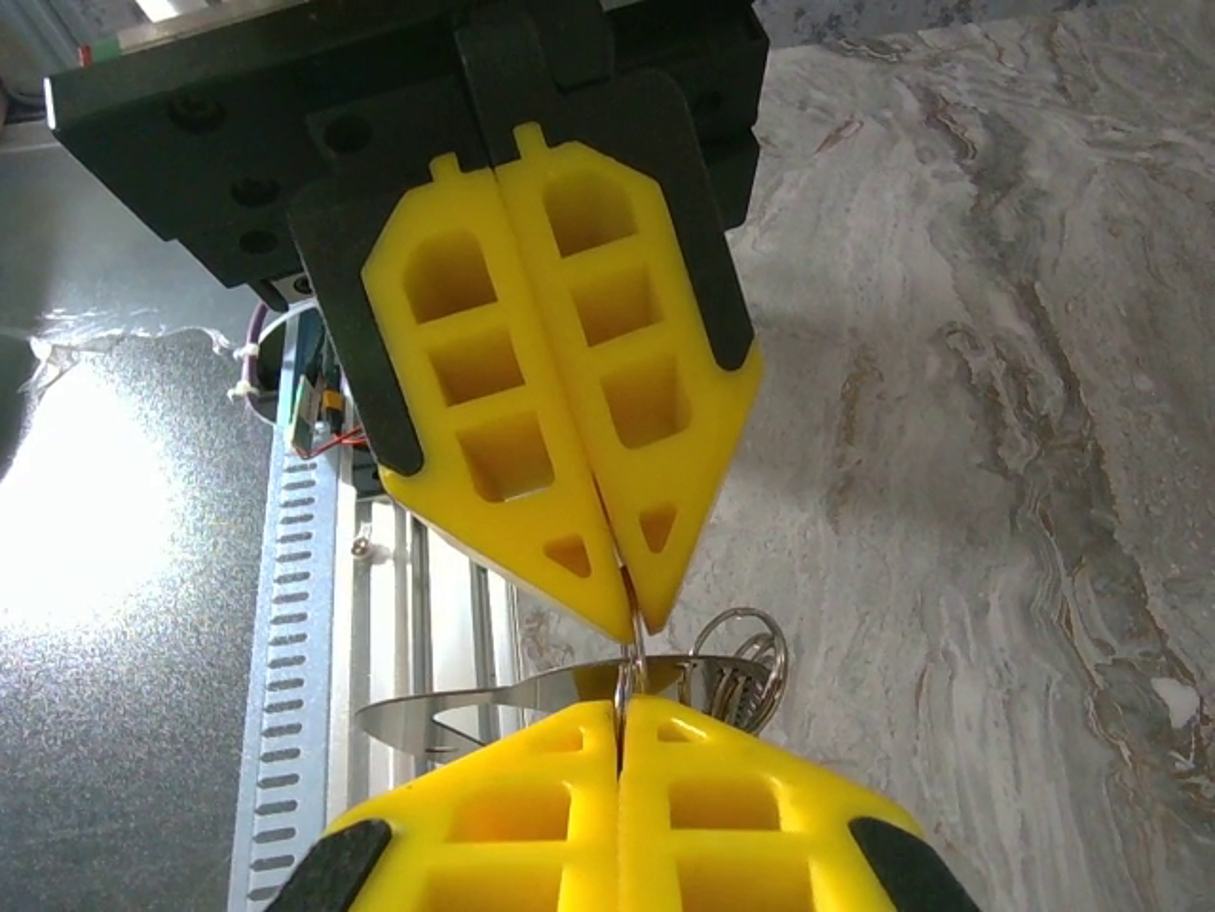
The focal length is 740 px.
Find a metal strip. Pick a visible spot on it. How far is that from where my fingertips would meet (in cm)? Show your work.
Where the fingertips would meet: pixel (618, 737), depth ~ 9.3 cm
Metal strip: pixel (285, 764), depth ~ 33.5 cm
Ahead = object depth - fingertip depth = 33.5 - 9.3 = 24.2 cm
Right of the fingertips ~ -14.9 cm
Down from the fingertips ~ 10.5 cm
Straight-line distance = sqrt(ahead**2 + right**2 + down**2) = sqrt(24.2**2 + (-14.9)**2 + 10.5**2) = 30.3 cm
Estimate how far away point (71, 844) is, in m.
0.322
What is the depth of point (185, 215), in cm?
10.8
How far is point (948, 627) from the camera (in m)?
0.350
